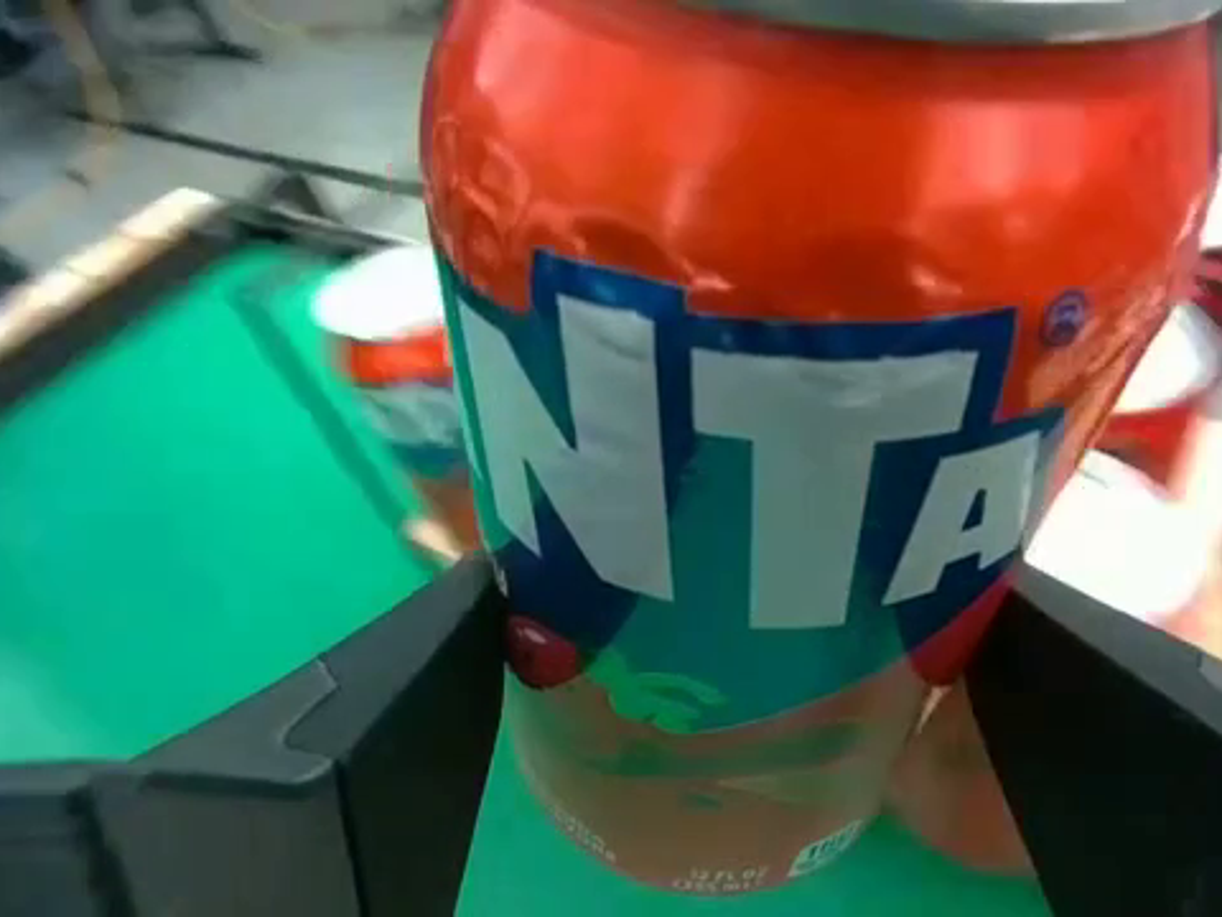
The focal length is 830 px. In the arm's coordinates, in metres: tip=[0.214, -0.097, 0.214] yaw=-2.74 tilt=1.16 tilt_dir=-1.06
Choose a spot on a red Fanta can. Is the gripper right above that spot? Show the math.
Red Fanta can: pixel (818, 383)
Spot straight below the gripper: below the image
Gap right in the image ~ 0.013 m
Gap up in the image ~ -0.022 m, ignoring height (the point only appears above the landing spot because of the viewpoint)
Image right, in the arm's axes = (cos(yaw), sin(yaw)) = (cos(-2.74), sin(-2.74)) = (-0.920, -0.391)
Image up, in the arm's axes = (-sin(yaw), cos(yaw)) = (0.391, -0.920)
Move = gap right * image right + gap up * image up = 0.013 * (-0.920, -0.391) + (-0.022) * (0.391, -0.920) = (-0.021, 0.015) m
New position = tip + move = (0.214, -0.097) + (-0.021, 0.015) = (0.193, -0.082) m
Distance to move = sqrt((-0.021)**2 + 0.015**2) = 0.026 m
Lined up (within 0.02 m)? 0.026 >= 0.02, so no
